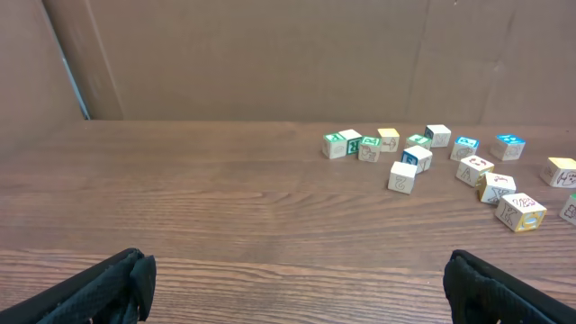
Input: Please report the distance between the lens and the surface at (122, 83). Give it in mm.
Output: 647 mm.
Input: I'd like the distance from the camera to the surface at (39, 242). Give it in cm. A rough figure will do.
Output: 34 cm.
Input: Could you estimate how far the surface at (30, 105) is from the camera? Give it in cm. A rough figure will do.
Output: 57 cm.
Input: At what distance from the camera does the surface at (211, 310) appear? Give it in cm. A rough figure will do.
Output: 26 cm.
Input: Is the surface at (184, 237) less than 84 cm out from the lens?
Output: Yes.
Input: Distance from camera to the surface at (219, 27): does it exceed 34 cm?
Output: Yes.
